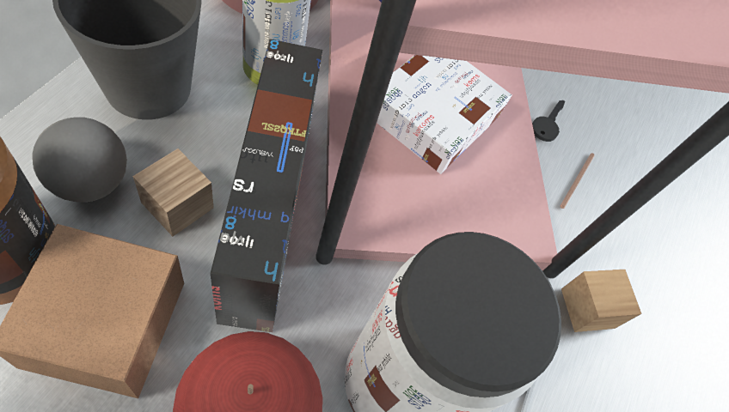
Not the pixel distance, the real one: how far is the box at [92, 312] from the spot at pixel [70, 276]? (in centimeters)
Answer:
2.4 centimeters
Can you measure the key at [548, 124] to the cup at [138, 68]? (in centimeters)
Answer:
31.9 centimeters
Looking at this photo, what's the depth of the key at [548, 124]? (in centimeters)
Answer:
48.2 centimeters
What depth does the camera see the cup at [138, 68] at? (in centimeters)
Answer:
35.9 centimeters
Estimate depth: the box at [92, 312]. (in centimeters)
Answer:
30.2 centimeters
